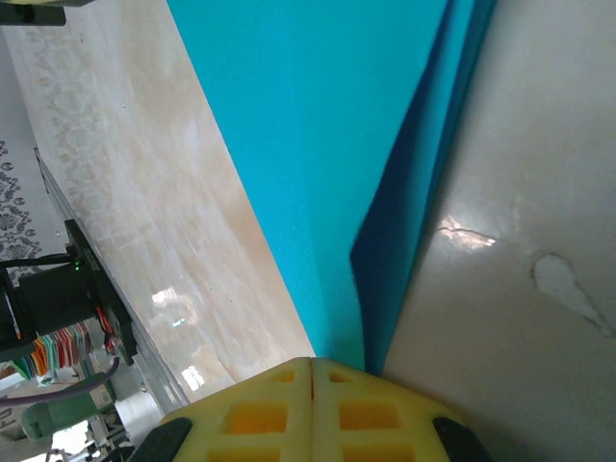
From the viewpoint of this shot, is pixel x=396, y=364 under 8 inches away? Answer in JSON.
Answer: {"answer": true}
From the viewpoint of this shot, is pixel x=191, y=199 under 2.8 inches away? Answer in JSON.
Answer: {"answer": false}
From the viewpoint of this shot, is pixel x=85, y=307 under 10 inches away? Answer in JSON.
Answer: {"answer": false}
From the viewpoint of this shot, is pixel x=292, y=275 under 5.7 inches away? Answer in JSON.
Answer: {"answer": true}
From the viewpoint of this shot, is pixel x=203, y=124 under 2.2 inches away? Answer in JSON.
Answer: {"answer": false}
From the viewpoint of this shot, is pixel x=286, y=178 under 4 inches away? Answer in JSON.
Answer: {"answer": true}
